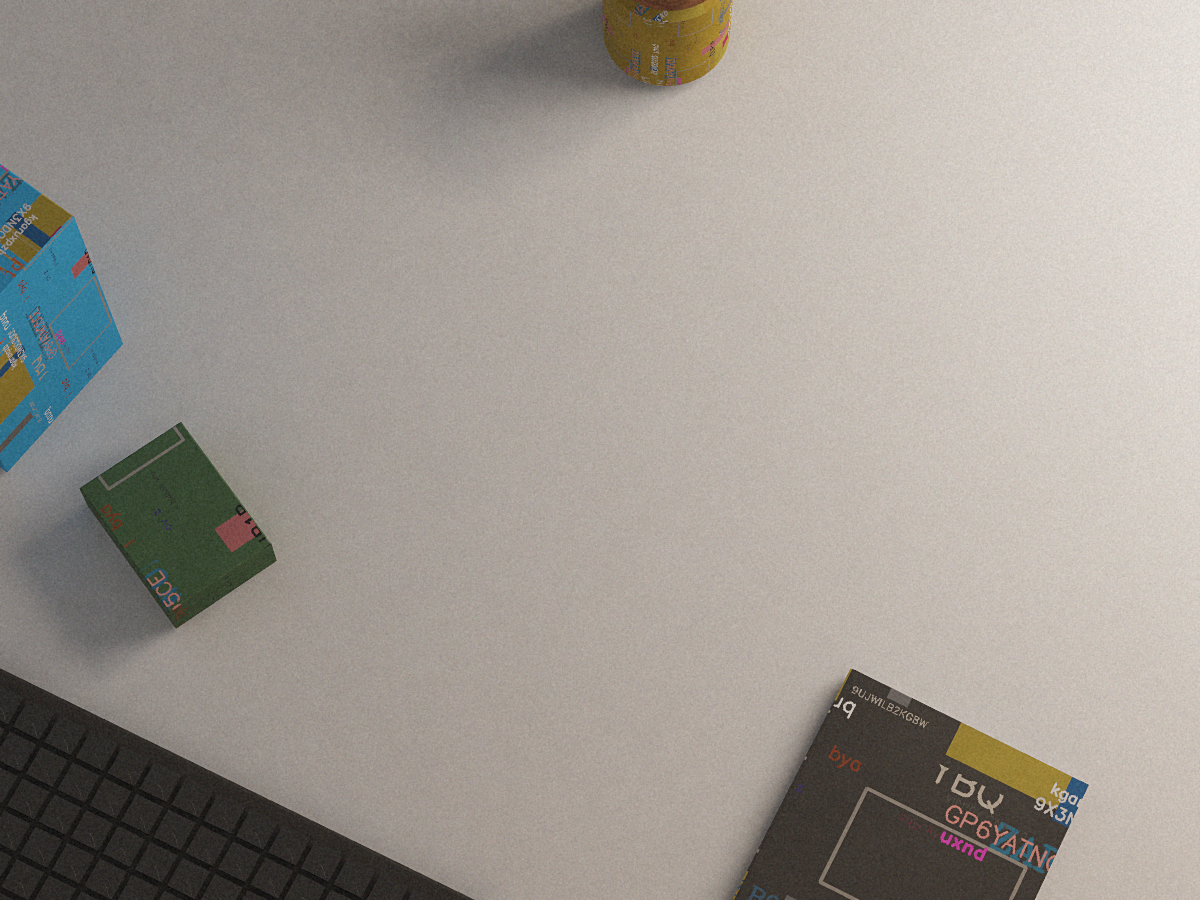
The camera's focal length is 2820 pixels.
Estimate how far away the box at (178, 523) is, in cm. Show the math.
Actual size ≈ 9.2 cm
Edges: (129, 455), (228, 592)
Size in the image = √((228 − 129)² + (592 − 455)²) = 169 px
Distance from the camera = focal length × actual size / size in the image = 2820 × 9.2 / 169 = 153.5 cm
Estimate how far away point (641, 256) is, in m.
1.59
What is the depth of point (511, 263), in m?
1.59
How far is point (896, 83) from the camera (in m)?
1.64
